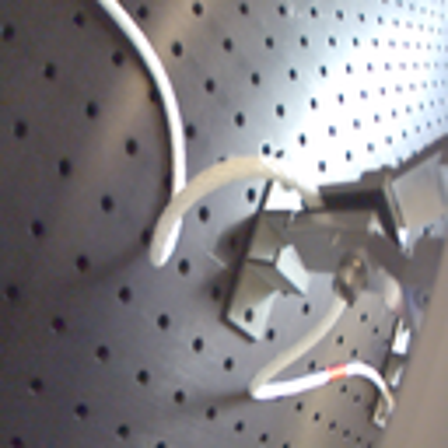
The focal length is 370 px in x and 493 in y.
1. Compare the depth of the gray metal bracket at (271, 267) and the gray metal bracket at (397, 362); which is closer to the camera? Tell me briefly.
Should be the gray metal bracket at (271, 267).
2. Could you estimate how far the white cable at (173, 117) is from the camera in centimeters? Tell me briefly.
18.5 centimetres or so.
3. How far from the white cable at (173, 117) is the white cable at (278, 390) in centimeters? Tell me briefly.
Estimated: 14.7 centimetres.
